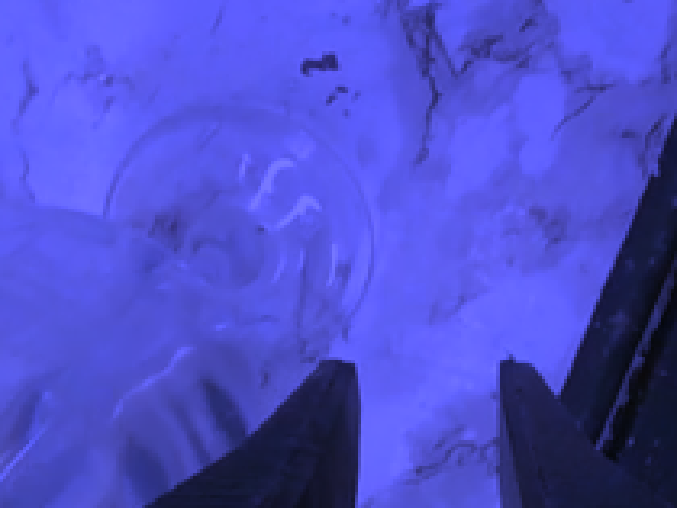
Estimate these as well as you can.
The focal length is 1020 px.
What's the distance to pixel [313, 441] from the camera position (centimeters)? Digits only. 11.2
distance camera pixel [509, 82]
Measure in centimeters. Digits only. 26.4
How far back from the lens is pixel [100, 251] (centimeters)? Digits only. 27.1
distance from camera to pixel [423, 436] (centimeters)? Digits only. 28.6
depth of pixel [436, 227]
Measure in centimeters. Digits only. 27.2
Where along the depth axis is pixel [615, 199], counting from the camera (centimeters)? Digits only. 27.1
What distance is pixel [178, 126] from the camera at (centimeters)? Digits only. 26.5
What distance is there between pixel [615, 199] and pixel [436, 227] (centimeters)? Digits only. 5.0
